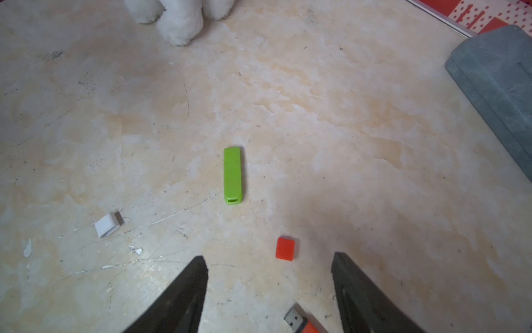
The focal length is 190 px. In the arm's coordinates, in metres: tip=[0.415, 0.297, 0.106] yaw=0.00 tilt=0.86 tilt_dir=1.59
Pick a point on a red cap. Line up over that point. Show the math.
Red cap: pixel (285, 249)
Going straight down, the gripper lands at: (271, 259)
Gap right in the picture ≈ 0.013 m
Gap up in the picture ≈ 0.008 m
Picture right, in the arm's axes = (cos(yaw), sin(yaw)) = (cos(0.00), sin(0.00)) = (1.000, 0.000)
Picture up, in the arm's axes = (-sin(yaw), cos(yaw)) = (0.000, 1.000)
Move = gap right × picture right + gap up × picture up = 0.013 × (1.000, 0.000) + 0.008 × (0.000, 1.000) = (0.013, 0.008) m
Target = tip + move = (0.415, 0.297) + (0.013, 0.008) = (0.428, 0.305) m
Length of the move = √(0.013² + 0.008²) = 0.015 m
Already lined up (within 0.02 m)? 0.015 < 0.02, so yes
